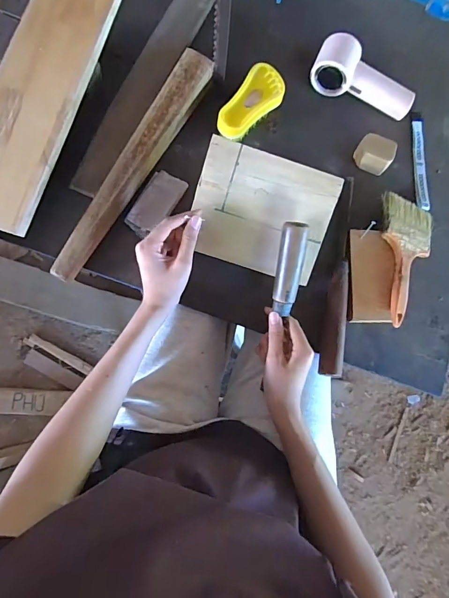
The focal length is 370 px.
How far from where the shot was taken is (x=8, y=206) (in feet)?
1.472

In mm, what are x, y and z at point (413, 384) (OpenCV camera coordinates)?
(267, 121, 528)

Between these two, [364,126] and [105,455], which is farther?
[364,126]

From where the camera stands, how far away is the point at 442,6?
1.173ft

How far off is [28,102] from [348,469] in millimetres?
1312

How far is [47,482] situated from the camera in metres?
0.352

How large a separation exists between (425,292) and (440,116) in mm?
309

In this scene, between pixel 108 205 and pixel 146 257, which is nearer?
pixel 146 257

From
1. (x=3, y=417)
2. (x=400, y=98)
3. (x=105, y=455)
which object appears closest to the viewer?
(x=105, y=455)

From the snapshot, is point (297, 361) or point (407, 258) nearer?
point (297, 361)

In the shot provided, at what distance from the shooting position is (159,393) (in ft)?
1.560

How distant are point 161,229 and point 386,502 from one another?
126.5cm

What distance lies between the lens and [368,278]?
52.9 cm

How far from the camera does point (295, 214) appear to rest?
0.474 metres

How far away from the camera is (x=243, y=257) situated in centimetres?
49.9

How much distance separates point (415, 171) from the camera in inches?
23.27

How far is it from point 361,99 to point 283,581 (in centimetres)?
63.0

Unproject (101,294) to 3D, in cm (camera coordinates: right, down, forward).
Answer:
(-39.2, -1.4, 118.3)

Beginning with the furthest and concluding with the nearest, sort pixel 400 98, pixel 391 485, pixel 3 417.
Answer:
1. pixel 391 485
2. pixel 3 417
3. pixel 400 98

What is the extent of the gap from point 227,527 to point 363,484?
110.3cm

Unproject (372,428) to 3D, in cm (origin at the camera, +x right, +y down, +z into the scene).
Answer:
(50.9, 44.6, 128.3)

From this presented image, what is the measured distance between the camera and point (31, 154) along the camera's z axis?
1.511 ft

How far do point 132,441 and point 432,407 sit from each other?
4.146ft
